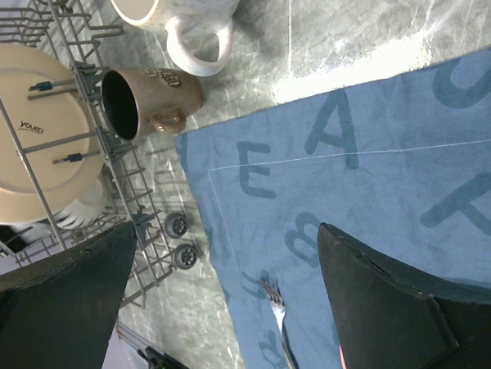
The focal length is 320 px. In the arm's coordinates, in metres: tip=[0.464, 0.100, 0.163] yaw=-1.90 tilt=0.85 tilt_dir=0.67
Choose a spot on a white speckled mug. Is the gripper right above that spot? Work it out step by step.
White speckled mug: pixel (195, 16)
Going straight down, the gripper lands at: (360, 157)
Error right in the picture ≈ -0.114 m
Error up in the picture ≈ 0.095 m
Picture right, in the arm's axes = (cos(yaw), sin(yaw)) = (cos(-1.90), sin(-1.90)) = (-0.323, -0.946)
Picture up, in the arm's axes = (-sin(yaw), cos(yaw)) = (0.946, -0.323)
Move = error right × picture right + error up × picture up = -0.114 × (-0.323, -0.946) + 0.095 × (0.946, -0.323) = (0.127, 0.077) m
New position = tip + move = (0.464, 0.100) + (0.127, 0.077) = (0.591, 0.177) m
Distance to move = √(0.127² + 0.077²) = 0.149 m
Lined up (within 0.02 m)? 0.149 ≥ 0.02, so no
